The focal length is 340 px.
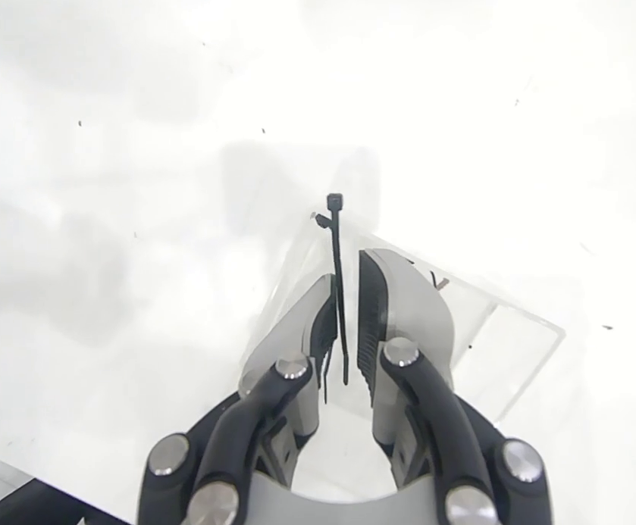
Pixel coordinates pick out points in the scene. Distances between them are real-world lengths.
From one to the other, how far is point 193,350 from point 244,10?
148 mm

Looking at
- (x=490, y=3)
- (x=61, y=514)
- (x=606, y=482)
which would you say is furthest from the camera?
(x=61, y=514)

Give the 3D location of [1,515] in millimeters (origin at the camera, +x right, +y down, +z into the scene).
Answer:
(-509, 413, 579)

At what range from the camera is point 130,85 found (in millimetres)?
148

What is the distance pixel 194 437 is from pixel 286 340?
0.032 m

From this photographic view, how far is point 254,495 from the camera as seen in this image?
0.061 m

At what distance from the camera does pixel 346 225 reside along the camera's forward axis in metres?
0.147

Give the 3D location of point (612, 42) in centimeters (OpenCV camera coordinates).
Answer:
(10.9, -8.1, 11.8)

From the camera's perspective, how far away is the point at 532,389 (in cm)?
14.9

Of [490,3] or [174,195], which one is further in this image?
[174,195]

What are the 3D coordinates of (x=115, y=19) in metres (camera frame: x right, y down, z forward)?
(-0.079, -0.095, 0.144)

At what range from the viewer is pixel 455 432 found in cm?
6.6

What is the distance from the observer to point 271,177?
0.147 m

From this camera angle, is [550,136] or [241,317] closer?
[550,136]

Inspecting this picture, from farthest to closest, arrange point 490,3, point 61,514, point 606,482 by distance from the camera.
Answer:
point 61,514
point 606,482
point 490,3

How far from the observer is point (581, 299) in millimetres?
138

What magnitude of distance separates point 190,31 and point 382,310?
0.433 feet

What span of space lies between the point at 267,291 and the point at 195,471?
0.304ft

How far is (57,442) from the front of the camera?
193 millimetres

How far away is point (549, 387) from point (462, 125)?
125 millimetres

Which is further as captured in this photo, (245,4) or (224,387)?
(224,387)

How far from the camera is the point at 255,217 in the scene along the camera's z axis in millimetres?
152

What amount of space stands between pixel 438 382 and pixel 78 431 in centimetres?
20.2
